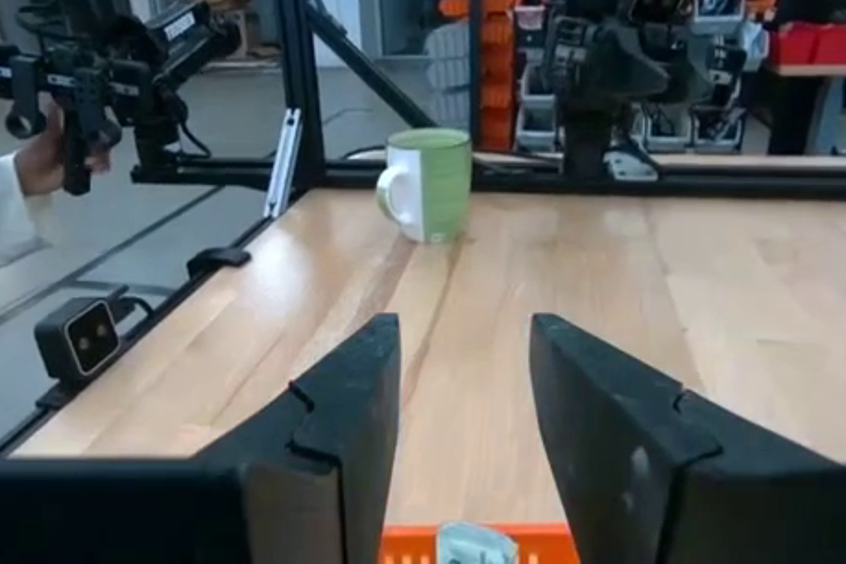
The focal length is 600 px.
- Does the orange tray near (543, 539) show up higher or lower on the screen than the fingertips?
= lower
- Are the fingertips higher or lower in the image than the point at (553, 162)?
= lower
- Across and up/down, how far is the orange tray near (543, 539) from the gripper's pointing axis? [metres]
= 0.042 to the right / 0.133 down
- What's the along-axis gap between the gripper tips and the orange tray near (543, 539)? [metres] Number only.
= 0.077
